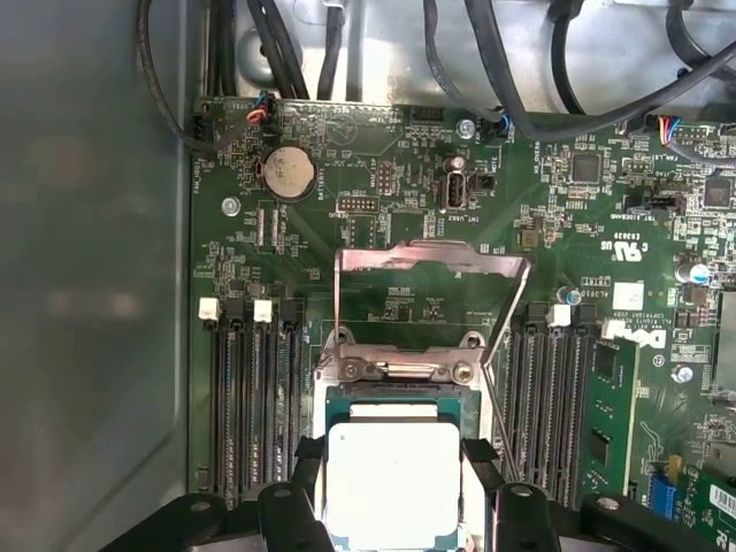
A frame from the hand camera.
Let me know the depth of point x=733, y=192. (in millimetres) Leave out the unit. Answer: 195
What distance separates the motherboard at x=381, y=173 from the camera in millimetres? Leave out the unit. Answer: 189
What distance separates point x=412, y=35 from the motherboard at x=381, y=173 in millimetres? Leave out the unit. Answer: 66
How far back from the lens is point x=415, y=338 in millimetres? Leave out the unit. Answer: 194
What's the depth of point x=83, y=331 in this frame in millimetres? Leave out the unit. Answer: 119
